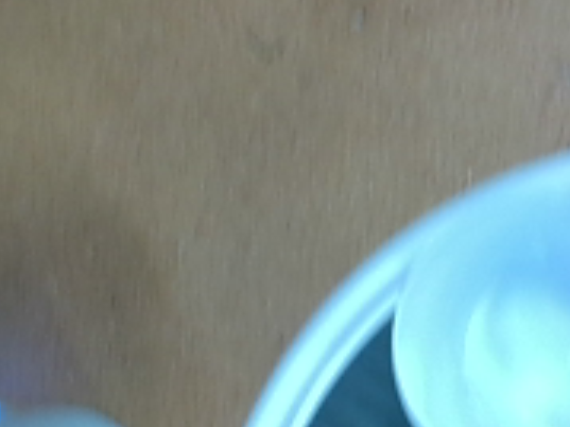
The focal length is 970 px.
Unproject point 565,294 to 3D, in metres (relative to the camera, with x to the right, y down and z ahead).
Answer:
(0.081, 0.024, 0.278)

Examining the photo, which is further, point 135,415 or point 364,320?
point 135,415

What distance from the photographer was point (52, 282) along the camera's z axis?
57.5 cm

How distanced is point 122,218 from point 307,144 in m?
0.117

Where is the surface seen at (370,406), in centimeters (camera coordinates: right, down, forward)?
(2.7, 6.1, 30.6)

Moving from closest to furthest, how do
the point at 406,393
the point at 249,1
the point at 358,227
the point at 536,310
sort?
the point at 406,393 < the point at 536,310 < the point at 358,227 < the point at 249,1

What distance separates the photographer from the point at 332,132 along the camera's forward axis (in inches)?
20.94

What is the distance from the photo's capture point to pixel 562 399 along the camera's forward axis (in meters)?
0.274

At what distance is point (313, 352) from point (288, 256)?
21.5 cm

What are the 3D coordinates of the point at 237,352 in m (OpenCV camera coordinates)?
(-0.025, 0.073, 0.520)

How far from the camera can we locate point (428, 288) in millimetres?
240

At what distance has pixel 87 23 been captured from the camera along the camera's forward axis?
24.17 inches

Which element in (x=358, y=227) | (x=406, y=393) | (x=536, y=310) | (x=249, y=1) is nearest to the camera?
(x=406, y=393)

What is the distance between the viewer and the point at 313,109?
0.540 metres

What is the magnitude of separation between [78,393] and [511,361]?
32.7 centimetres

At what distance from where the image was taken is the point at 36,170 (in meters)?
0.599

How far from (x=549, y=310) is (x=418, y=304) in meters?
0.062

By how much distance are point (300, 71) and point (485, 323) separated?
11.46 inches

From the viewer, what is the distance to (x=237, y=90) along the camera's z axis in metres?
0.562

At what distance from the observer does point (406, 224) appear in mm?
502

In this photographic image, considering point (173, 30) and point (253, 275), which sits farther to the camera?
point (173, 30)

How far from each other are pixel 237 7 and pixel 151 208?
12.8cm

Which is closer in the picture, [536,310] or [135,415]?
[536,310]
